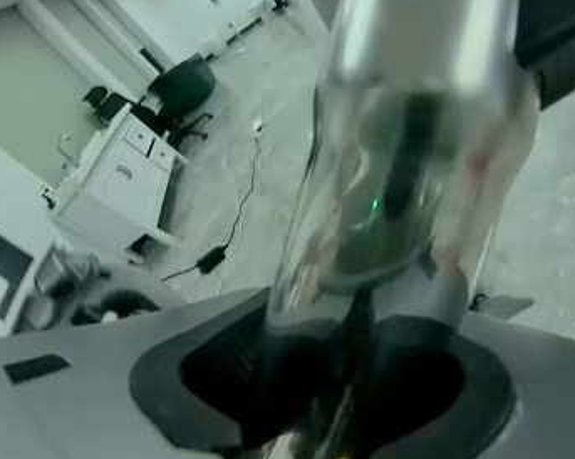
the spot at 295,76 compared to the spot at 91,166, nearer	The spot at 91,166
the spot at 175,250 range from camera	1.8 m
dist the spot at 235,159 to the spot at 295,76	1.0 m
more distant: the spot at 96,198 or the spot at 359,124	The spot at 96,198
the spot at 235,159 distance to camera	1.9 m
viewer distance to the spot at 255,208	1.5 m
